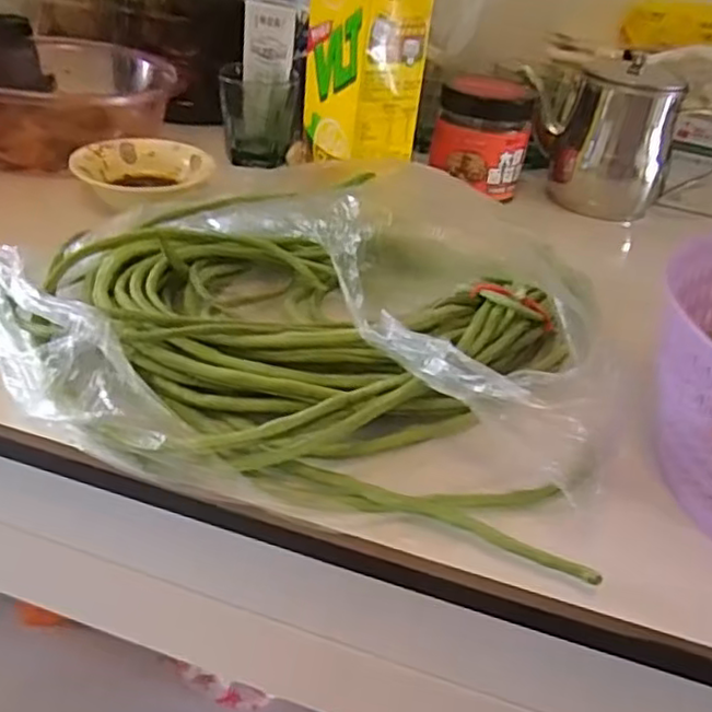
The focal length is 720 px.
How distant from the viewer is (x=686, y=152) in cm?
66.3

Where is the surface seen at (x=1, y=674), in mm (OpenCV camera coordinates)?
(-669, 601, 1328)

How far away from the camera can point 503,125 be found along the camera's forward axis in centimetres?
64.7

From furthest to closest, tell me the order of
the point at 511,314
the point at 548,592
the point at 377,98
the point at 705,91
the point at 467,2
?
the point at 467,2, the point at 705,91, the point at 377,98, the point at 511,314, the point at 548,592

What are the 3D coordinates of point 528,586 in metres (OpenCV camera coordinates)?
(0.075, 0.100, 0.311)

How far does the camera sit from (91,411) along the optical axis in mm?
325

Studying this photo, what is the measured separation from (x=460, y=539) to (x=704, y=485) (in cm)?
11.6

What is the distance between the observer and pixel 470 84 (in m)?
0.63

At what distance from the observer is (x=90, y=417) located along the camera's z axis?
32.5 centimetres

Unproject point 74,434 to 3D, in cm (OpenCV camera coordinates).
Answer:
(-13.4, 3.8, 33.9)

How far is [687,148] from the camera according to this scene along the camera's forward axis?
0.65 metres

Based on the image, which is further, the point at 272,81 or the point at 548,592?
the point at 272,81

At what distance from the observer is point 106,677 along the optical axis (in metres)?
1.40

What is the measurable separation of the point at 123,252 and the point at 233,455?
0.546 ft

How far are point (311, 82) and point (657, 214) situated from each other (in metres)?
0.33

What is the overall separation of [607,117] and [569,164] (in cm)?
4.9

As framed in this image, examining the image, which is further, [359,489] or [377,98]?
[377,98]

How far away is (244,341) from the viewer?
371 millimetres

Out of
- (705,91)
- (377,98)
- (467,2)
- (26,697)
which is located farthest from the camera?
(26,697)

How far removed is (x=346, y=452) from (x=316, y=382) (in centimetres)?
3.9

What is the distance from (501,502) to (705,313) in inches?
6.96

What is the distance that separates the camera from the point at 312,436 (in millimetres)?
337

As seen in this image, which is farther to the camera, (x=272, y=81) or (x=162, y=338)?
(x=272, y=81)
